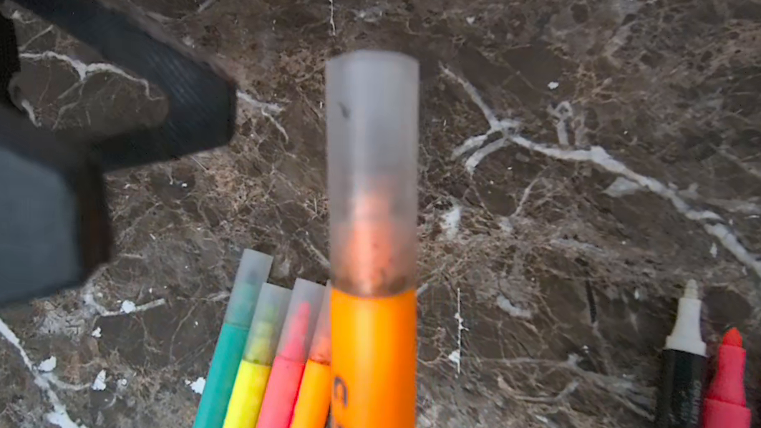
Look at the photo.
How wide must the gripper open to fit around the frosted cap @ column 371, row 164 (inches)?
~0.6 in

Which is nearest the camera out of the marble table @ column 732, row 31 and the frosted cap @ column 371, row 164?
the frosted cap

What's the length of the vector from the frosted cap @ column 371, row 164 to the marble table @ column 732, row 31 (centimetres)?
~22.1 cm

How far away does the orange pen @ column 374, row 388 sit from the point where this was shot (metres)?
~0.079 m

